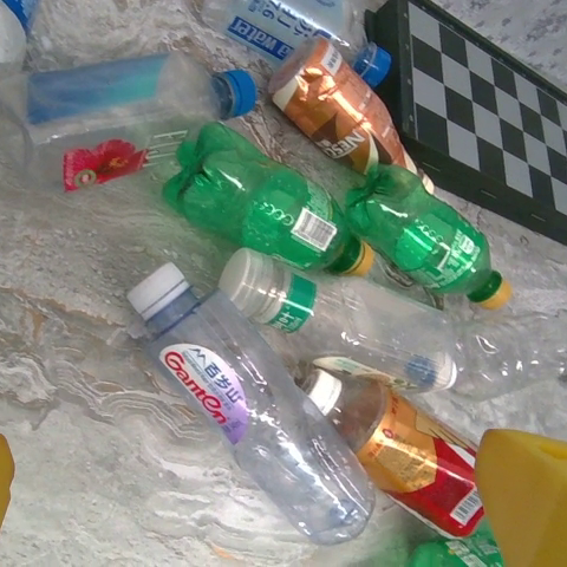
Would moving the green bottle at <233, 191> rightward in the camera view bring it horizontally closer to the yellow cap at <503, 294>?
=> yes
Laying a cloth over one half of the frame, right or left, which half leaves the yellow cap at <503, 294> uncovered?
=> left
Reading the picture downward from its upper edge, which comes last, the blue-labelled bottle at <203, 345> or the green bottle at <233, 191>?
=> the blue-labelled bottle
